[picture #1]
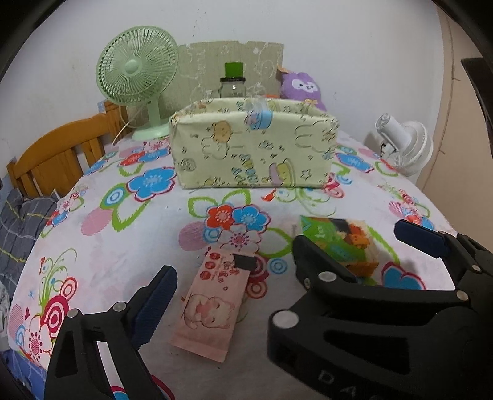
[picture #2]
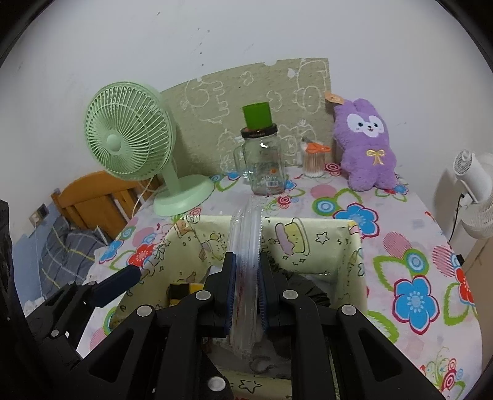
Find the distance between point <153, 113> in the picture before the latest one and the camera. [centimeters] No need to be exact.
approximately 44 cm
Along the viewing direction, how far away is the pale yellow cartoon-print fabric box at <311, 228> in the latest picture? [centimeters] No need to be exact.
approximately 17 cm
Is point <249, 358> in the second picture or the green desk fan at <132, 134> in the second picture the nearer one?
point <249, 358> in the second picture
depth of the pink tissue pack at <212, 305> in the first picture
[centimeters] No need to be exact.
approximately 12 cm
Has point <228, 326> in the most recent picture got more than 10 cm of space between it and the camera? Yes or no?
no
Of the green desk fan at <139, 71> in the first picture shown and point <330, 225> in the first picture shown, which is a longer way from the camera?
the green desk fan at <139, 71> in the first picture shown
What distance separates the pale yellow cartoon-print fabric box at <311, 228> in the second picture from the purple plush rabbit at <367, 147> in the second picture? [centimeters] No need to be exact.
approximately 27 cm
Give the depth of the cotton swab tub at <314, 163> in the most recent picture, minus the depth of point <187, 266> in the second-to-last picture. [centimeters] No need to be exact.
24 cm
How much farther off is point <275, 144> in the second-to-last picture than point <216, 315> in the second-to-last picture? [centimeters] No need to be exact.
approximately 8 cm
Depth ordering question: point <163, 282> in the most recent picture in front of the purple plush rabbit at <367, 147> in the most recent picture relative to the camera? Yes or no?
yes
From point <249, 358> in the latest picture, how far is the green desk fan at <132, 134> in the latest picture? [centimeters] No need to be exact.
approximately 36 cm
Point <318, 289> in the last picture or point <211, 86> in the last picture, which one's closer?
point <318, 289> in the last picture
